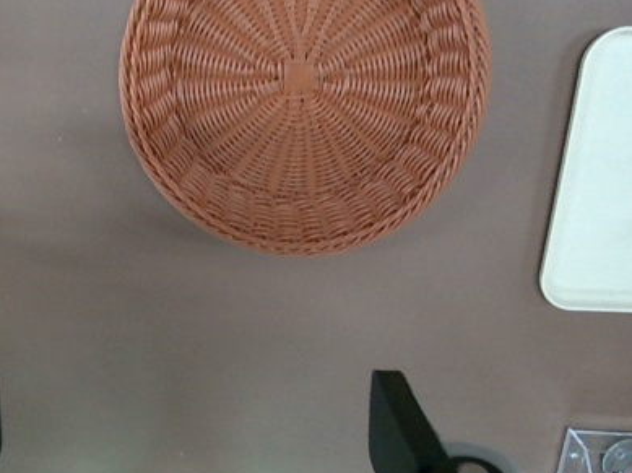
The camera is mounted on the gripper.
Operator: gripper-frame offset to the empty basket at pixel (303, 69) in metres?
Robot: 0.071 metres right, 0.081 metres up, 0.394 metres forward
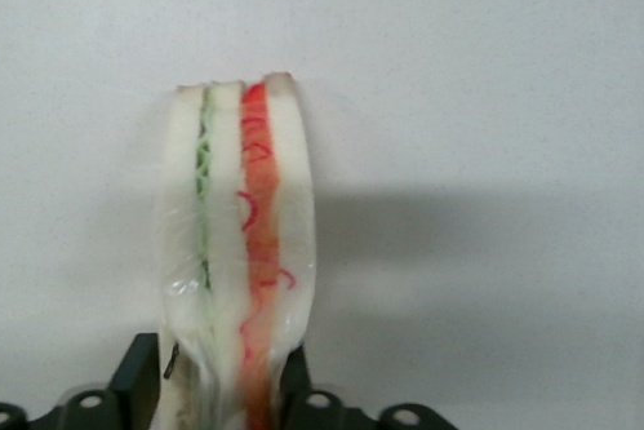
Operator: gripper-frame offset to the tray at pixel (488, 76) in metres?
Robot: 0.106 metres right, 0.094 metres up, 0.055 metres forward
